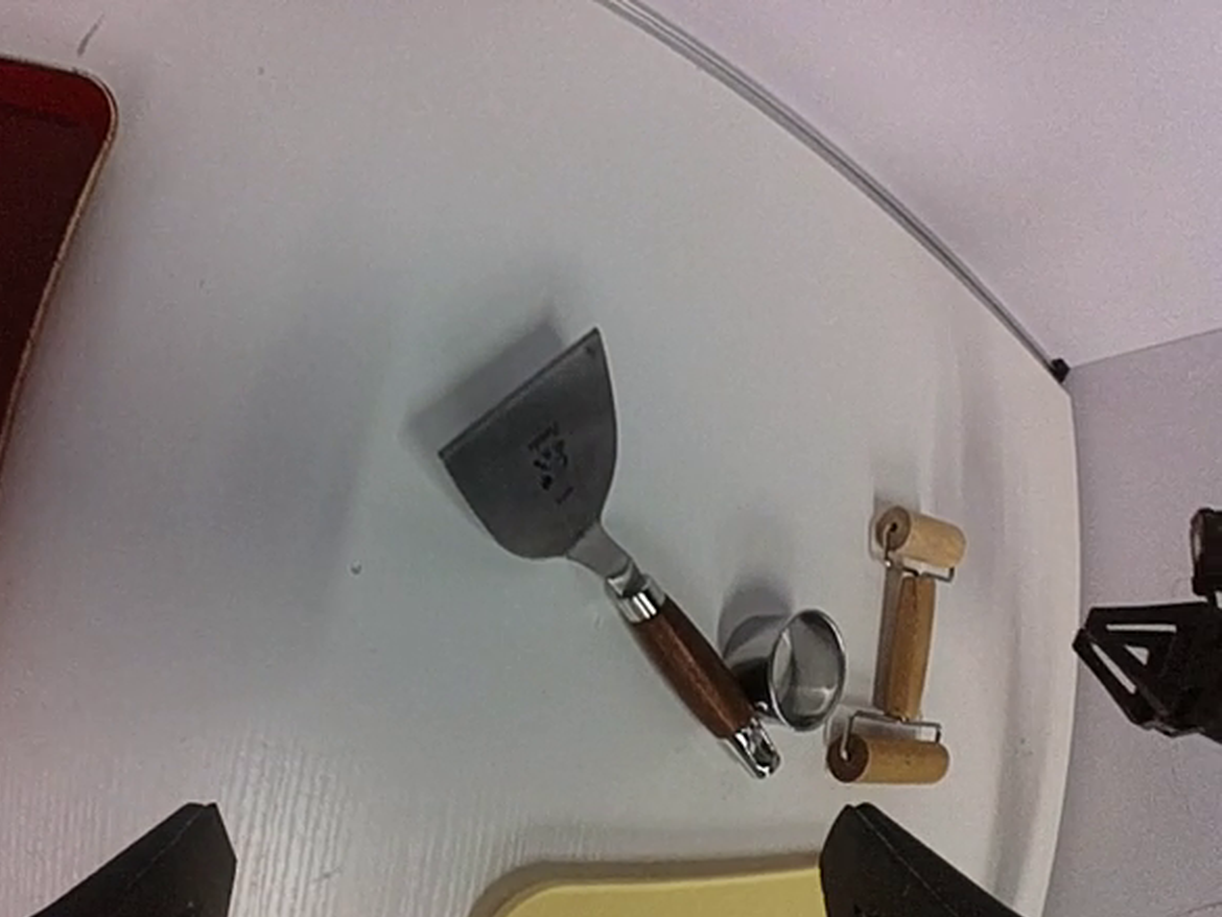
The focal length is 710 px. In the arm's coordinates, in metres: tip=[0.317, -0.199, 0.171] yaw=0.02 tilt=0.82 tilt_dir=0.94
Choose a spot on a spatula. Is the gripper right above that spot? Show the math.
Spatula: pixel (533, 464)
Going straight down, the gripper lands at: (278, 705)
Offset right in the image: about 0.091 m
Offset up in the image: about 0.093 m
Image right, in the arm's axes = (cos(yaw), sin(yaw)) = (cos(0.02), sin(0.02)) = (1.000, 0.020)
Image up, in the arm's axes = (-sin(yaw), cos(yaw)) = (-0.020, 1.000)
Move = offset right * image right + offset up * image up = 0.091 * (1.000, 0.020) + 0.093 * (-0.020, 1.000) = (0.089, 0.095) m
Goal = tip + move = (0.317, -0.199) + (0.089, 0.095) = (0.406, -0.104) m
Distance to move = sqrt(0.089^2 + 0.095^2) = 0.130 m
Lined up (within 0.02 m)? 0.130 >= 0.02, so no
